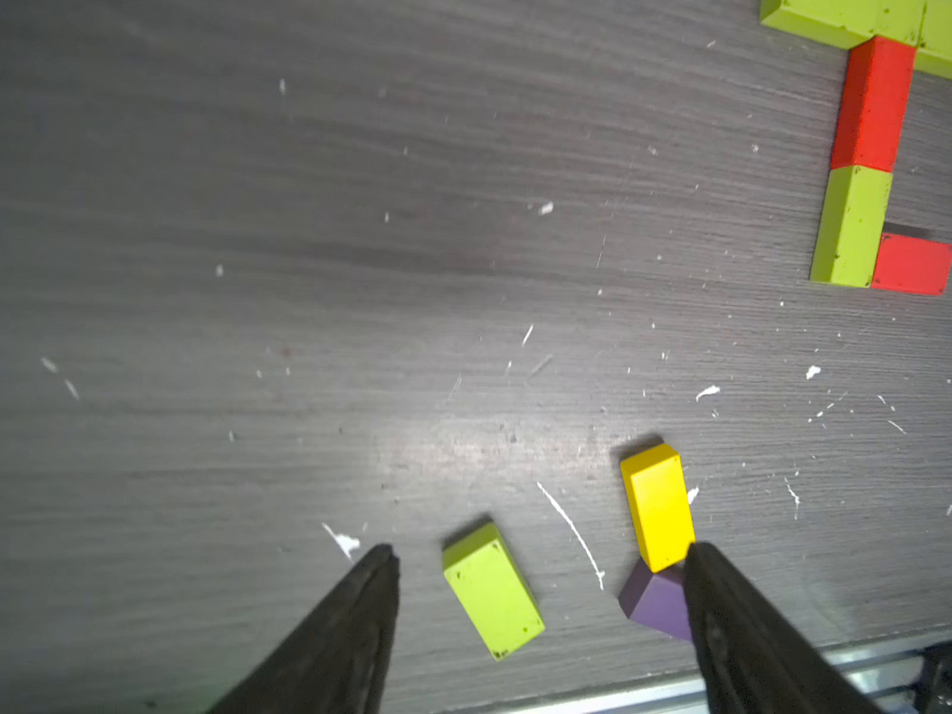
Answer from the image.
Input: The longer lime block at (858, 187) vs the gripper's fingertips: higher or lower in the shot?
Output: Higher
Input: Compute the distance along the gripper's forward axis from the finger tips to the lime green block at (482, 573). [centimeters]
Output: ~6.5 centimeters
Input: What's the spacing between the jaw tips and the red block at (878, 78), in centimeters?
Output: ~27.6 centimeters
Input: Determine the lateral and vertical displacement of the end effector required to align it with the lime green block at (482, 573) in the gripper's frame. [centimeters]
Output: 2.5 centimeters left; 9.5 centimeters down
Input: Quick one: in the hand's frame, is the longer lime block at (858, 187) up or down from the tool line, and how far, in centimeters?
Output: 6.2 centimeters up
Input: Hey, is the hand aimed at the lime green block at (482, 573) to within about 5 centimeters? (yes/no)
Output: No
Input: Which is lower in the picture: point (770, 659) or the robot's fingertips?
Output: Point (770, 659)
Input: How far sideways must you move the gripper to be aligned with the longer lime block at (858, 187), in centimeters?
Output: 17.5 centimeters right
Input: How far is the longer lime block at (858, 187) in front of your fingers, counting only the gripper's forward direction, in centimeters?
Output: ~16.5 centimeters
